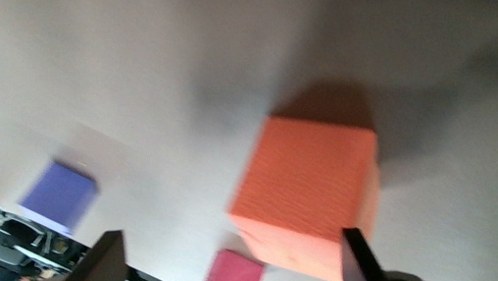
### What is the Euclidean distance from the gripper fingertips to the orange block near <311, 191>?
My estimate: 39 mm.

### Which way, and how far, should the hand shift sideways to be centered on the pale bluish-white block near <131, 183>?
The camera can't see the pale bluish-white block from here.

